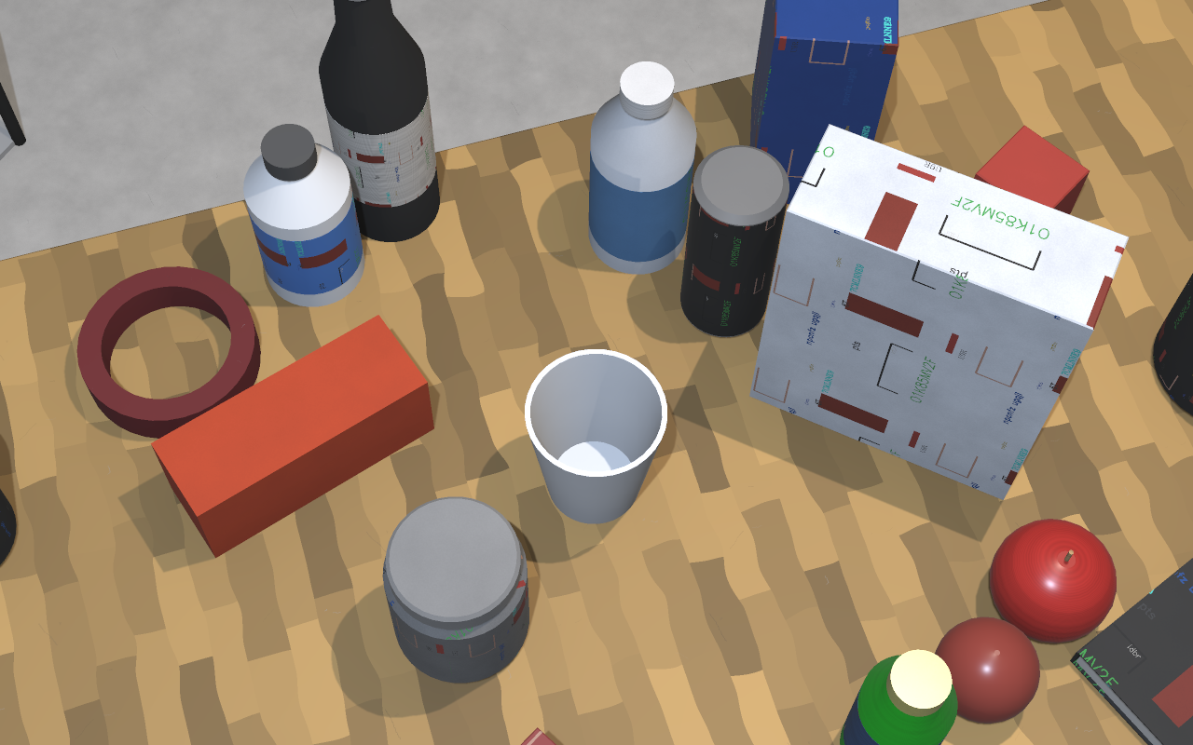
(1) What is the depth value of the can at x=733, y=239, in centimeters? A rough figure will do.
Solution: The depth is 100 centimetres.
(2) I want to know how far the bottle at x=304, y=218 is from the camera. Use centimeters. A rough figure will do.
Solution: The bottle at x=304, y=218 sits about 103 centimetres away.
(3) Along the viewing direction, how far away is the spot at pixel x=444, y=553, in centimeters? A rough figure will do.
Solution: Estimated at 93 centimetres.
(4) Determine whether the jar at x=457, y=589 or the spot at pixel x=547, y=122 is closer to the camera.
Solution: The jar at x=457, y=589, it seems.
